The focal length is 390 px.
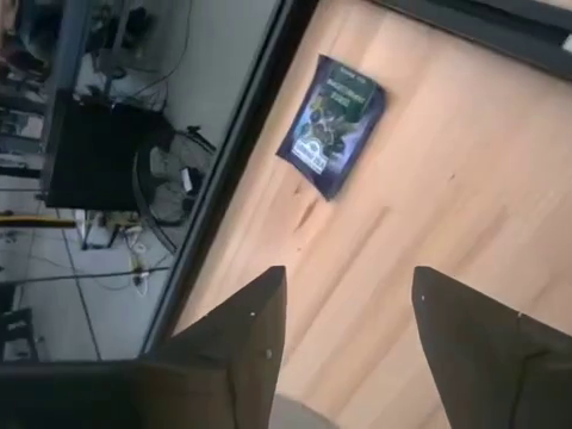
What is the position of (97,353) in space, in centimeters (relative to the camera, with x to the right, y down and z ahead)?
(-148.5, 110.1, 316.2)

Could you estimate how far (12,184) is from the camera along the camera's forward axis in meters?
2.958

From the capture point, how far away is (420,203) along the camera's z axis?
0.199 m

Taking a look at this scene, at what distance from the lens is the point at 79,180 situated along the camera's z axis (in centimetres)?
210.8

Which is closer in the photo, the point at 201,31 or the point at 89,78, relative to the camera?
the point at 201,31

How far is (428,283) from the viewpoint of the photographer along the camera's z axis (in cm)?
9.1

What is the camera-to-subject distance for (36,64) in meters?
2.498

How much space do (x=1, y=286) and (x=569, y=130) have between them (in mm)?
5576

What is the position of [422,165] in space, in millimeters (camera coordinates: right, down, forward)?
(72, -26, 198)

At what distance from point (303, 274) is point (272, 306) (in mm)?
184

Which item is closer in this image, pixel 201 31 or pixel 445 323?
pixel 445 323

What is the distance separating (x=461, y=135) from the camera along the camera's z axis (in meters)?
0.183

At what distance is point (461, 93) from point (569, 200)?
0.234 ft

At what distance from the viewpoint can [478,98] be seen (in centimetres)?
17.7

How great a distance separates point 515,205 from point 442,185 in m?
0.036

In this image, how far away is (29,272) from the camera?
431.4cm

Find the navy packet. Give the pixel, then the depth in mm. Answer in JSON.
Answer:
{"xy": [330, 125], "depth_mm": 245}

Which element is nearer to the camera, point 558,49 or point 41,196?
point 558,49
